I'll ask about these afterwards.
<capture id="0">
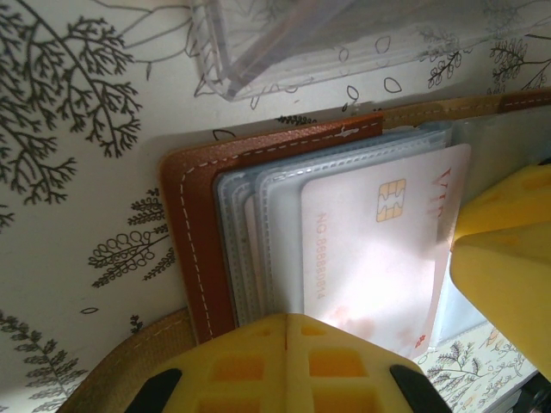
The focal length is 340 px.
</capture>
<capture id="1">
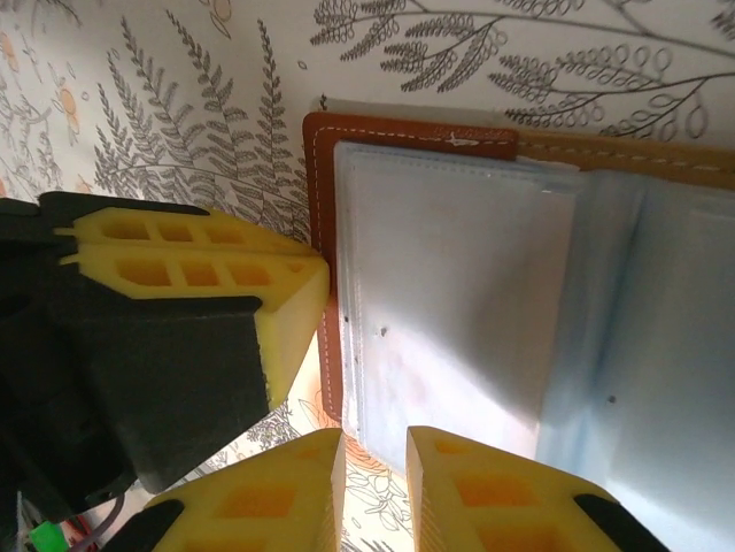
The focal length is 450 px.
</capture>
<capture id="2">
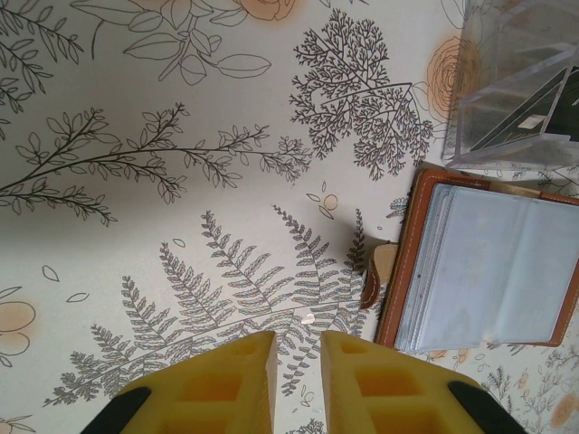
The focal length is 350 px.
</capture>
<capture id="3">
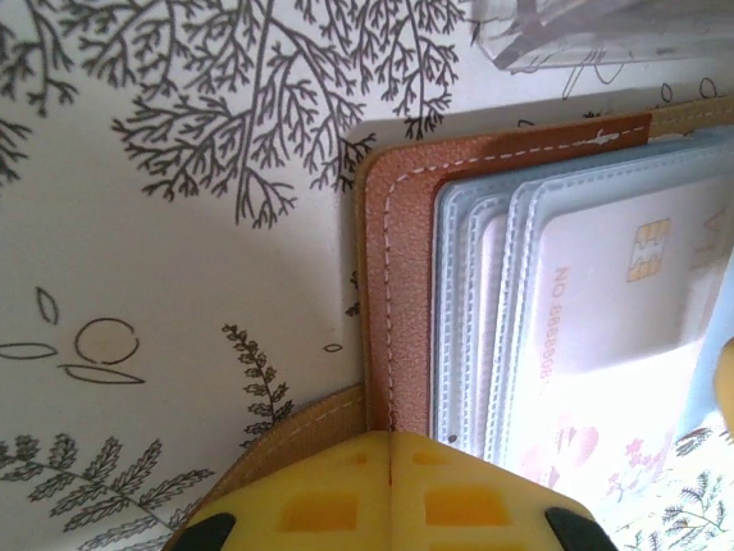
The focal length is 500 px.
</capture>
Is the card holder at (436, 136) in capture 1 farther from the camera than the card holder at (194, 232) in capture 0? yes
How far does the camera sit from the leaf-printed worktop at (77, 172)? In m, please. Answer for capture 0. 0.06
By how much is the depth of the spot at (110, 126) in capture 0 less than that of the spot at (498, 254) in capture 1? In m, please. 0.03
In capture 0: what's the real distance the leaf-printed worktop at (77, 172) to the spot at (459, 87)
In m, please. 0.10
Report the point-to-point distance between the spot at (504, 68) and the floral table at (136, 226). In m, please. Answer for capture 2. 0.18
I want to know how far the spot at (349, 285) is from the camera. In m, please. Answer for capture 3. 0.08
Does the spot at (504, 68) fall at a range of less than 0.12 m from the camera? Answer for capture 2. no
